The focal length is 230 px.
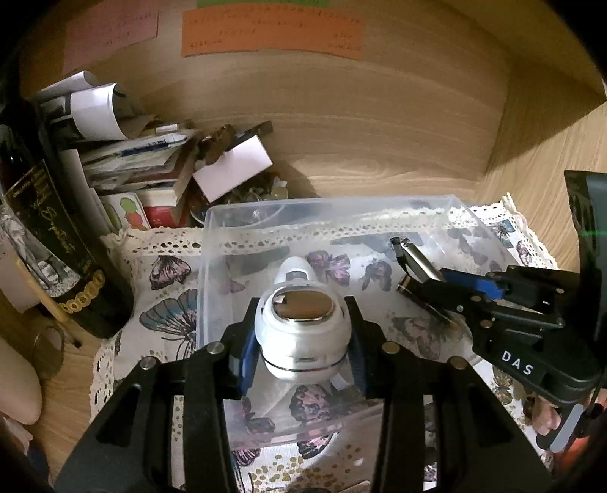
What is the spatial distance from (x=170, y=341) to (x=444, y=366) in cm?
18.5

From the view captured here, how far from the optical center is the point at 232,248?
0.215m

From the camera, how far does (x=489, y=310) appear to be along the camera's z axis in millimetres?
99

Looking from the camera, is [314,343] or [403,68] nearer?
[314,343]

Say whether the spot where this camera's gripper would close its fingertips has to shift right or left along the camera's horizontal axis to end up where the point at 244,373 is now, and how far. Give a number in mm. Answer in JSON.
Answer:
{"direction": "left", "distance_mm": 20}

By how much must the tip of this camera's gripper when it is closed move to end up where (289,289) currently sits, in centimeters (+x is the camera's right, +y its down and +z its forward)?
(-0.6, -1.5, -2.6)

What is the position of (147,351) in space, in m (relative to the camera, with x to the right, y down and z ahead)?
(-0.128, 0.087, 0.144)

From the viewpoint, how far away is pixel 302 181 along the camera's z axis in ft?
1.033

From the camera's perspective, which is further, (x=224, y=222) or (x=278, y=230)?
(x=278, y=230)

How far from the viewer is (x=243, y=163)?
0.674 ft

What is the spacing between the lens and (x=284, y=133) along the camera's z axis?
26.4 cm

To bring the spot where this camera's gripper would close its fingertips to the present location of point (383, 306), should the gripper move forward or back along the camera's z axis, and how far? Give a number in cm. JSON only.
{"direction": "forward", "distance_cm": 7.2}

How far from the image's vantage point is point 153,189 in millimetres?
163

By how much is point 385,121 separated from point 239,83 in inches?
7.72

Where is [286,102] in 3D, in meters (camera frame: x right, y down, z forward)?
(-0.020, -0.167, 0.237)

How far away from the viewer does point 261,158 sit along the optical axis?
0.684 ft

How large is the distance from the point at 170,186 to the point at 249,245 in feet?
0.310

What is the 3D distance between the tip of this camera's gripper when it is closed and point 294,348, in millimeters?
50

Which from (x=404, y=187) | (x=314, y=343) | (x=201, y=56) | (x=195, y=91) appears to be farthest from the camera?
(x=404, y=187)

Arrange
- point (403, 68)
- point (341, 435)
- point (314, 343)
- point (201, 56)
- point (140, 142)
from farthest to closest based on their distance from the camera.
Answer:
point (403, 68) > point (201, 56) > point (140, 142) > point (341, 435) > point (314, 343)

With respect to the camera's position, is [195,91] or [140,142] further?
[195,91]

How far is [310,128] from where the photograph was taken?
0.266m

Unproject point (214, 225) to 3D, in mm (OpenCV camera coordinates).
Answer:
(-66, -14, 164)

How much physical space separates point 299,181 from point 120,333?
0.924 feet

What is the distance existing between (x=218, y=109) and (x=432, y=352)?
33.2 cm

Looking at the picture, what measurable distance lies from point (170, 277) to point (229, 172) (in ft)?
0.376

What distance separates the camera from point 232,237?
211 millimetres
